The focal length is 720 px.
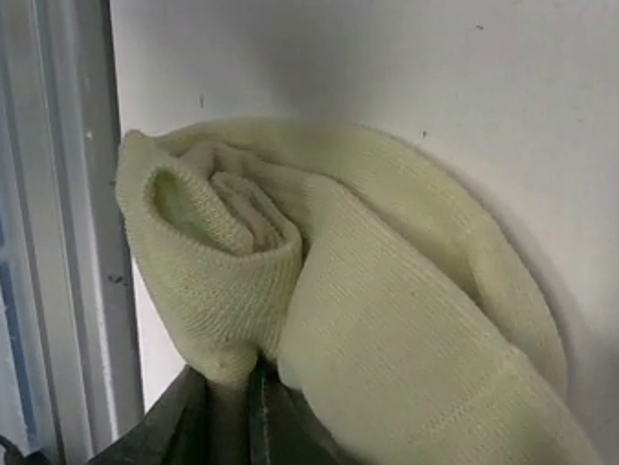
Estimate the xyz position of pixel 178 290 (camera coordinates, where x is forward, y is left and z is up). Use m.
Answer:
(0.125, 0.023, -0.010)

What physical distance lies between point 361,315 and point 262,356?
32 mm

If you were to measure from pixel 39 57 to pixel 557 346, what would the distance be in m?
0.16

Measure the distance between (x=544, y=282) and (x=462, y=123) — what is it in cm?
2.6

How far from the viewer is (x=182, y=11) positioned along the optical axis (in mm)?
151

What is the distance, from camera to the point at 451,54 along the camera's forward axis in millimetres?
109

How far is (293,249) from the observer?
0.12m

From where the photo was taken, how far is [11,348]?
0.26 meters

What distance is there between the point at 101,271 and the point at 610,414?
14.4 centimetres

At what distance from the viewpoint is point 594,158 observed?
98 mm

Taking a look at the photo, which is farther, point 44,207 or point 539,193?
point 44,207

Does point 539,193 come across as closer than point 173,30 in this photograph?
Yes

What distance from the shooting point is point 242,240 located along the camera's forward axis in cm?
12.3

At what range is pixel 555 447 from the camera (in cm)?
9.1

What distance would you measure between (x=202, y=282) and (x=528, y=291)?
0.175 feet

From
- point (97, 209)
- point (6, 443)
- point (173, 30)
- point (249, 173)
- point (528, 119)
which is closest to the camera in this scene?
point (528, 119)

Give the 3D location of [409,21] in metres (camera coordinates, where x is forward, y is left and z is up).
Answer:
(0.113, -0.015, 0.032)

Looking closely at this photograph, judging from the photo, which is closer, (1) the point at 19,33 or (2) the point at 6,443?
(1) the point at 19,33

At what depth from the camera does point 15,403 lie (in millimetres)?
272

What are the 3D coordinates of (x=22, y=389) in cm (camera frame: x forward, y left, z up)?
(26.5, 11.0, -6.0)

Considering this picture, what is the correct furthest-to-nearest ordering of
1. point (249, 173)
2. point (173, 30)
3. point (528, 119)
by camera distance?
point (173, 30) > point (249, 173) > point (528, 119)

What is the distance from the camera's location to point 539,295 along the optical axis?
105 millimetres
